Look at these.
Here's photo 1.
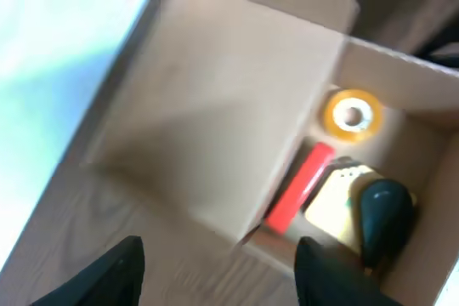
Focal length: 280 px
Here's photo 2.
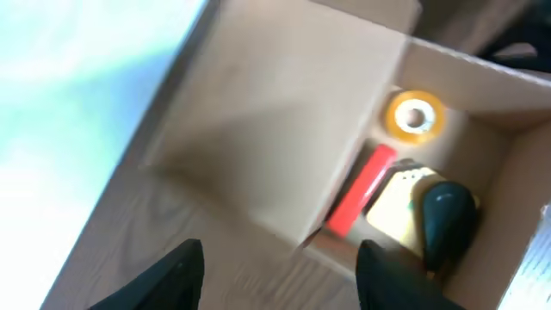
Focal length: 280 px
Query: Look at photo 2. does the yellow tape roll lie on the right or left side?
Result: Right
